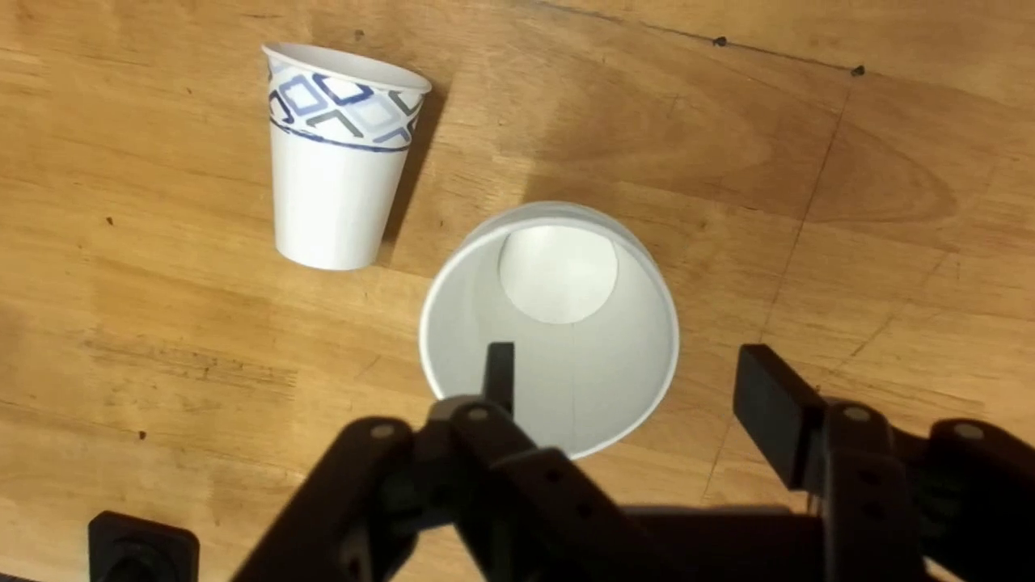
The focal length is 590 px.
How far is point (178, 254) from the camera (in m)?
0.355
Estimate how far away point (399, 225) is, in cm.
33.7
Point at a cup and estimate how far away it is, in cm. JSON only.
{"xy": [346, 99], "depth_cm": 24.9}
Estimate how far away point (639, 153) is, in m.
0.314
